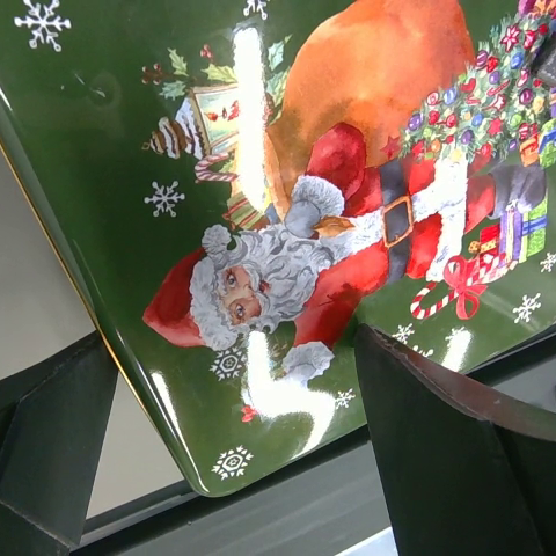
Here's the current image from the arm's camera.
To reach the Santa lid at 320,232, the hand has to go right.
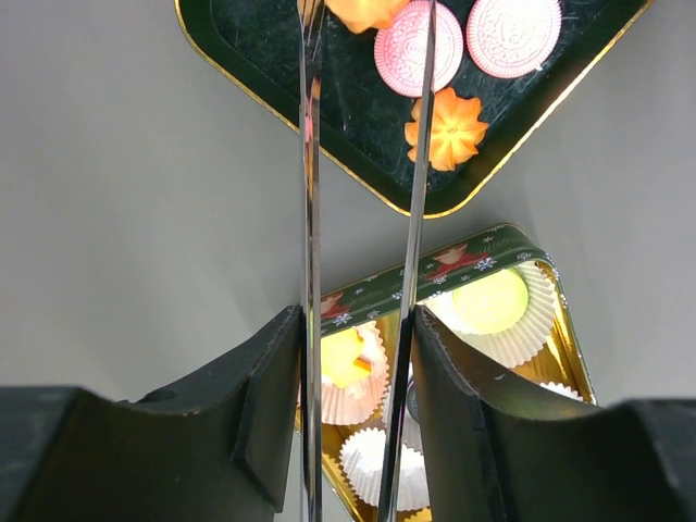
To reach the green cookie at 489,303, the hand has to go right.
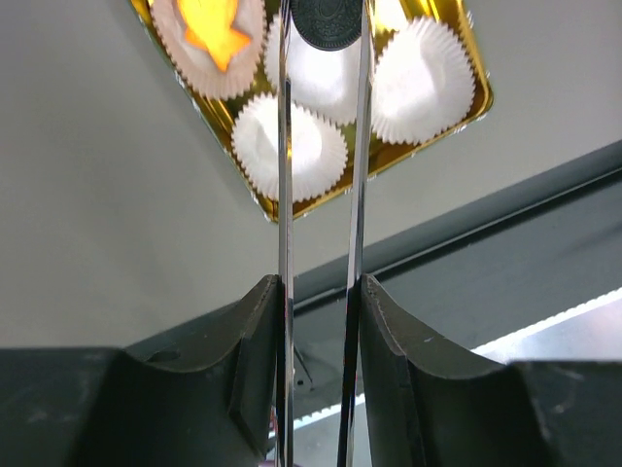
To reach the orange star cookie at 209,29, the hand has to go left.
